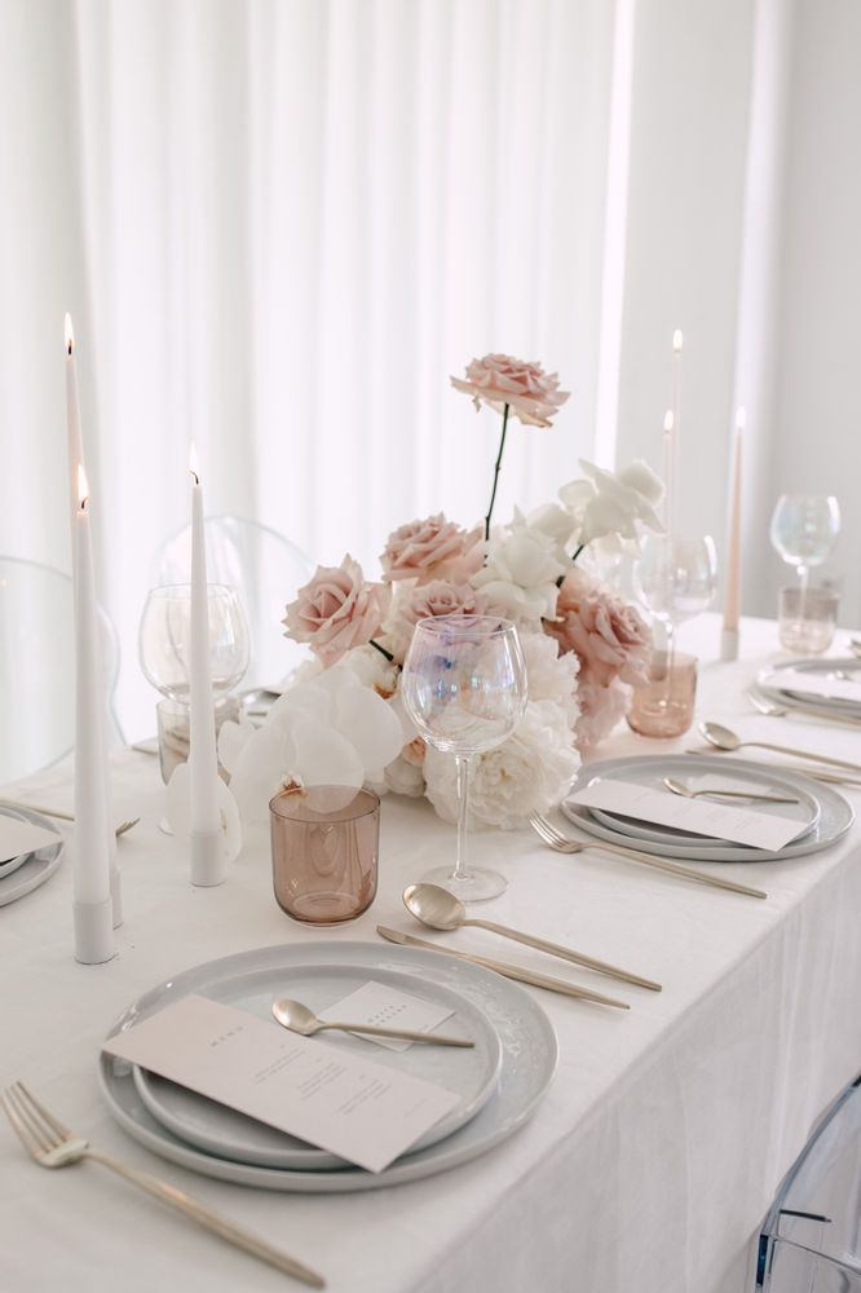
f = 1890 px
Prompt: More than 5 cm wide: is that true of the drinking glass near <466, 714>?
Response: yes

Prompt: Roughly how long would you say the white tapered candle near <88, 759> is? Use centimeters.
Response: 31 cm end to end.

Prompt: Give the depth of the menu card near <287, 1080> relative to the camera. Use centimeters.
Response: Maybe 106 cm.

